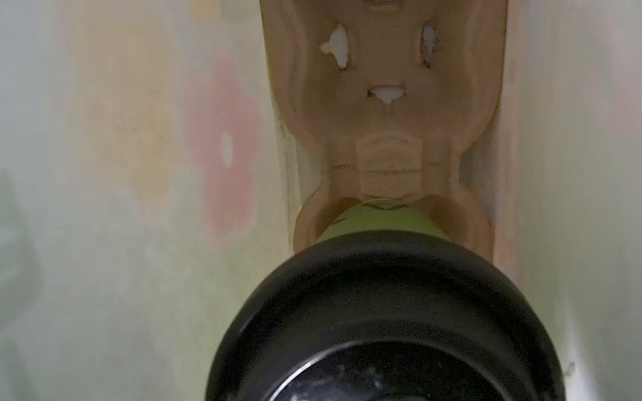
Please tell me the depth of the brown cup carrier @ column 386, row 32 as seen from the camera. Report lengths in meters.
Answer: about 0.207 meters
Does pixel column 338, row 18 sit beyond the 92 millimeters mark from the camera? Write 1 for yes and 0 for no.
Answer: 1
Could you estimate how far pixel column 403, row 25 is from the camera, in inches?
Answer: about 8.1 inches
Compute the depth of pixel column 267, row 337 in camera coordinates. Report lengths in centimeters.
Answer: about 8.1 centimeters
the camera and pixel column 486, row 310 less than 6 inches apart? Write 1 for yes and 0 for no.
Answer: 1
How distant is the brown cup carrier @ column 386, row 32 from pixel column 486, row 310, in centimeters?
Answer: about 16.7 centimeters
